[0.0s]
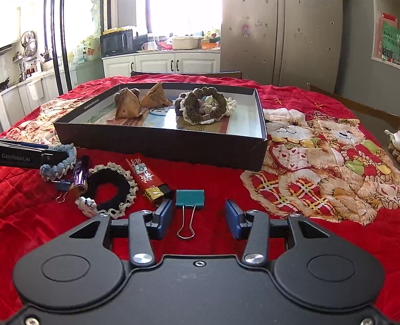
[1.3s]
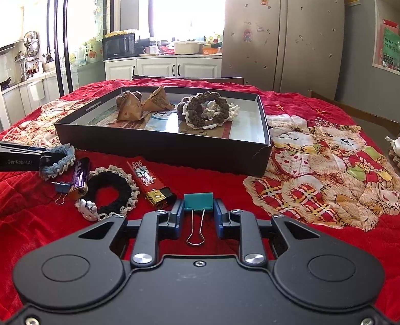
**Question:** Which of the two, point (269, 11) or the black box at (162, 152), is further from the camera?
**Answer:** It would be point (269, 11).

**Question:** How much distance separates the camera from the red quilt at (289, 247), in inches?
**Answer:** Roughly 2.3 in from the viewpoint.

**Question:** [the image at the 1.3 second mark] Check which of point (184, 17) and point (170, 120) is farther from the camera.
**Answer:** I think point (184, 17).

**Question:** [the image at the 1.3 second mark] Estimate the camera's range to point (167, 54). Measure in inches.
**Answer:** It's about 64.4 in away.

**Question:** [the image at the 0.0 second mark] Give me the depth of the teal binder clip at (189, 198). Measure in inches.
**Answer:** Around 6.8 in.

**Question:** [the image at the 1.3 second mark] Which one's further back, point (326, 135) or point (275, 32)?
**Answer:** Point (275, 32), by depth.

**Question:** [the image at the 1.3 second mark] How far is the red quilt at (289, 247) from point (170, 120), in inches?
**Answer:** I'd say 11.5 in.

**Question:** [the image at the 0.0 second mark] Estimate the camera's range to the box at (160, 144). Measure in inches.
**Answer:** The camera is 8.5 in from the box at (160, 144).

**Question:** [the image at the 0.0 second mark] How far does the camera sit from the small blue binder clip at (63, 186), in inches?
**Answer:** I'd say 6.9 in.

